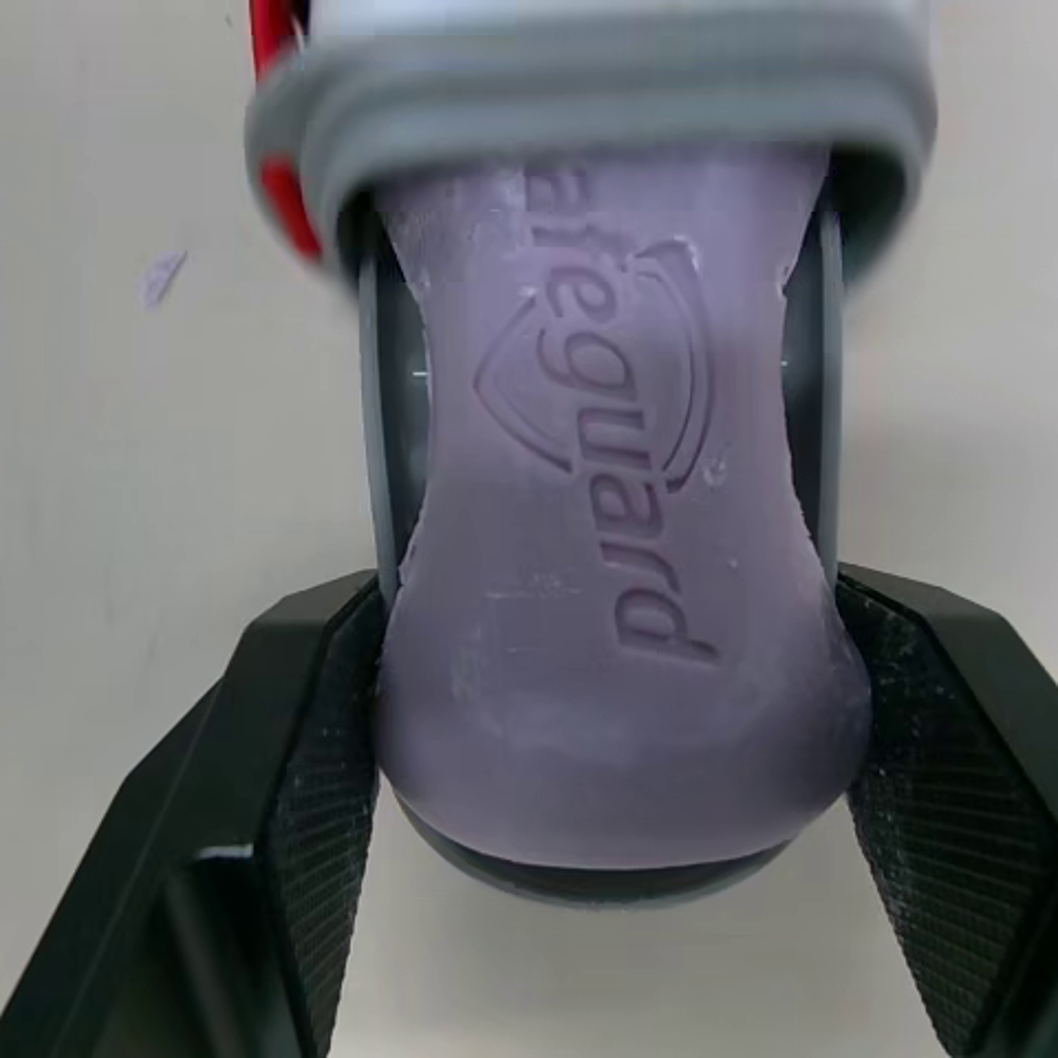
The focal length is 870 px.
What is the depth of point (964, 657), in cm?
7.1
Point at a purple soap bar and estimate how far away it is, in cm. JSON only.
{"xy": [627, 684], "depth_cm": 7.3}
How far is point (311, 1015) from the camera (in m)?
0.069
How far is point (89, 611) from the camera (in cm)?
13.0
